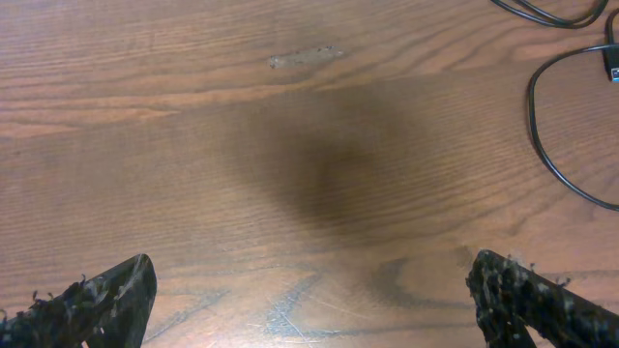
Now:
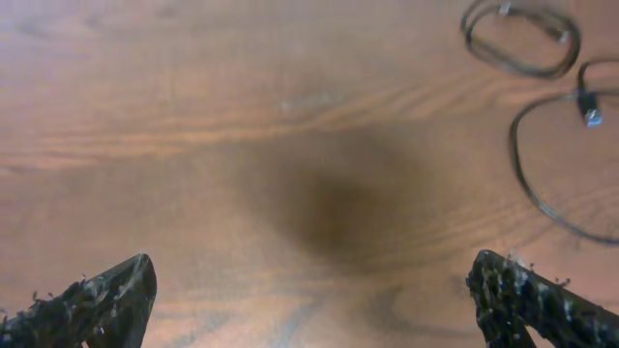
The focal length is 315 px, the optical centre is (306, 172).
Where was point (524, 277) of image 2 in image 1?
on the gripper
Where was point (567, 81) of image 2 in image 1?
[593, 30]
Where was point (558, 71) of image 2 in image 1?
[583, 19]
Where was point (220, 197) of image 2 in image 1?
[209, 166]
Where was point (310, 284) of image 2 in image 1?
[310, 258]
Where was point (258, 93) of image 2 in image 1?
[248, 47]
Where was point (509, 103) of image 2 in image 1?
[527, 57]
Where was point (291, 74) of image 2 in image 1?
[285, 25]
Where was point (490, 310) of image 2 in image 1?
on the gripper
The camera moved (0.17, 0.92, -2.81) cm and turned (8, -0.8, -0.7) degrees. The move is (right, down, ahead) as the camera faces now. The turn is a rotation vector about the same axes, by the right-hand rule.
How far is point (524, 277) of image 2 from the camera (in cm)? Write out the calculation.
Match in image 1: it moves with the camera, so can't triangulate
Depth ≈ 7.6 cm
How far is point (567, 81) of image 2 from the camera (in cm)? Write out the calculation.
Match in image 1: (593, 30)
Lens distortion: small
Without the rotation = (593, 30) rotated by (-8, 0.8, 0.7) degrees = (588, 82)
Parallax in x = 588 - 567 = 21 px
Pixels from centre = 588 - 306 = 282 px
Depth = (focal length · move right - pixels from centre · move ahead) / parallax = (315 · 0.17 - 282 · (-2.81)) / 21 = (53.55 - (-792.42)) / 21 = 845.97 / 21 = 40.3 cm
